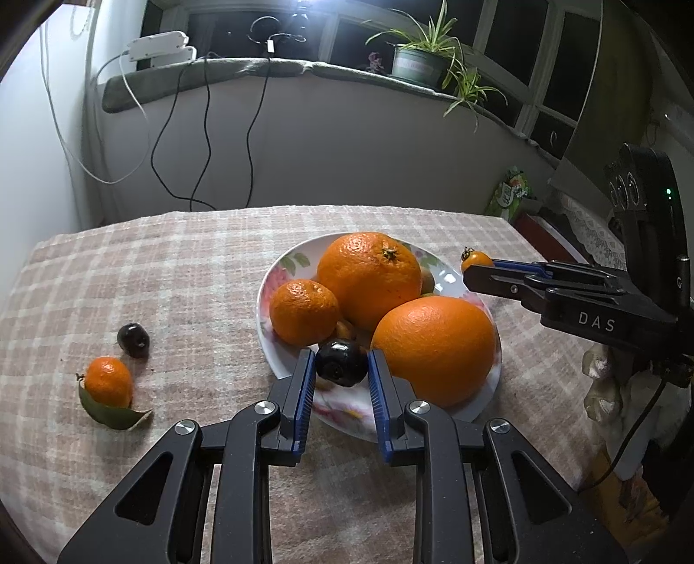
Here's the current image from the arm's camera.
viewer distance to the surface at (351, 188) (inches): 25.0
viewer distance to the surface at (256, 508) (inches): 1.6
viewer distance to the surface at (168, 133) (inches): 14.4
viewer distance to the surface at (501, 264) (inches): 6.6
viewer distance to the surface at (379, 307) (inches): 6.4
